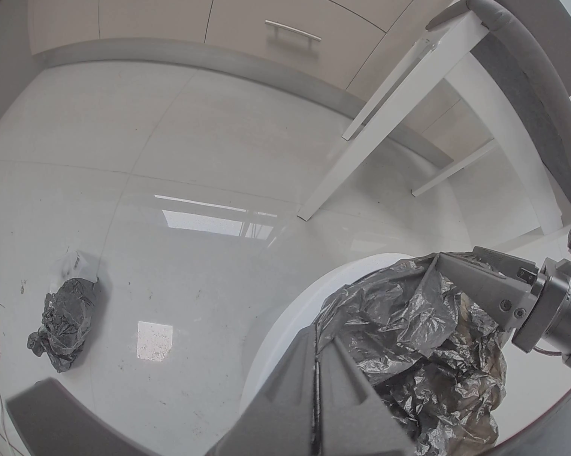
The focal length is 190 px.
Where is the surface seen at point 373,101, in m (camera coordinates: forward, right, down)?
(0.452, 0.240, -0.365)

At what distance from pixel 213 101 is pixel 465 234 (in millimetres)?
1165

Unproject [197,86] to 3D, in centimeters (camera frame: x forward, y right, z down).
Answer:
(48.2, -27.6, -41.7)

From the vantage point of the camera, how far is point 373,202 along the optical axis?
0.521 metres

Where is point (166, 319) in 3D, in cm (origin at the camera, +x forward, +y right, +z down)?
(26.7, -19.2, 14.2)

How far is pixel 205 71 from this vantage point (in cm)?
52.0

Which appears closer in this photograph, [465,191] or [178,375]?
[178,375]

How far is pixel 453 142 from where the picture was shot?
61.3 centimetres

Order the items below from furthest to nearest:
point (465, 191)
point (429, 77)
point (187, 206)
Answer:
point (465, 191)
point (187, 206)
point (429, 77)

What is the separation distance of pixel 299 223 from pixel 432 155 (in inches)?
34.01

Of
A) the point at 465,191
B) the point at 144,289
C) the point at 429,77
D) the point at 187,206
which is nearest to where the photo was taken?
the point at 429,77

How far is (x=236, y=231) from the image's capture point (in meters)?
0.363

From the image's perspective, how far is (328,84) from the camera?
1.730ft

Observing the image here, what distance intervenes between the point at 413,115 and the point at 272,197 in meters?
0.631

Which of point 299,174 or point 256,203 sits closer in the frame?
point 256,203

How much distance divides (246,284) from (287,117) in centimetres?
49.1

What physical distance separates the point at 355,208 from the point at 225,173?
0.332 meters

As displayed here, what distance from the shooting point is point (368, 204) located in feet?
1.669

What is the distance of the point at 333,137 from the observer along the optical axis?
580 millimetres

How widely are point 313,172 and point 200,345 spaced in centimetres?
44.5

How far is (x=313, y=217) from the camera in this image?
43.0cm

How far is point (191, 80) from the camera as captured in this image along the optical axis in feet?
1.593

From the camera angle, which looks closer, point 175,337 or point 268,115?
point 175,337
